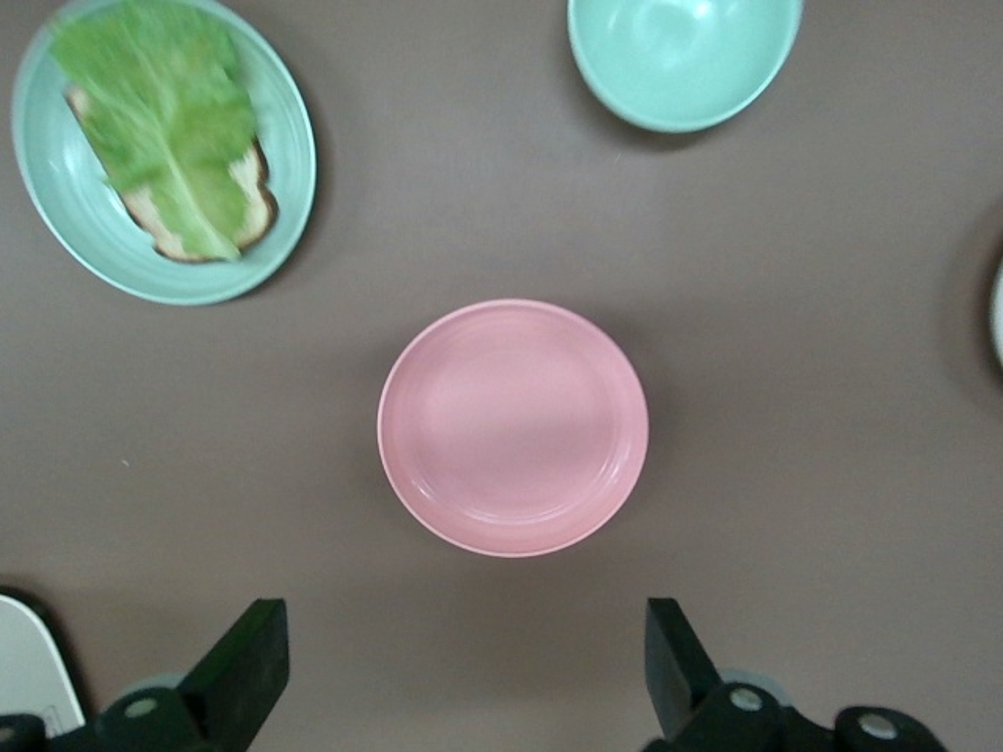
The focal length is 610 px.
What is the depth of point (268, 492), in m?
0.482
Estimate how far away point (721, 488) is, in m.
0.475
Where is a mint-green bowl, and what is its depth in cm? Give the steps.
Location: (674, 66)
Edge pixels: (579, 66), (781, 66)
Size in the image = 781 - 579 = 202 px
Physical size: about 12.0 cm
Distance = focal length * physical size / size in the image = 610 * 12.0 / 202 = 36.2 cm
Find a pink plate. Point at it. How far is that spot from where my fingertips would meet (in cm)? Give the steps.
Where the fingertips would meet: at (468, 612), depth: about 16.4 cm
Pink plate: at (513, 414), depth: about 45.6 cm
Forward = object depth - fingertip depth = 45.6 - 16.4 = 29.2 cm
Right of the fingertips: about 1.5 cm
Down from the fingertips: about -3.9 cm
Total distance = sqrt(forward^2 + right^2 + down^2) = sqrt(29.2^2 + 1.5^2 + (-3.9)^2) = 29.5 cm
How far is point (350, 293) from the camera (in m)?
0.445
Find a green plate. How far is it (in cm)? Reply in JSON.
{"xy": [82, 210], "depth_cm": 42.0}
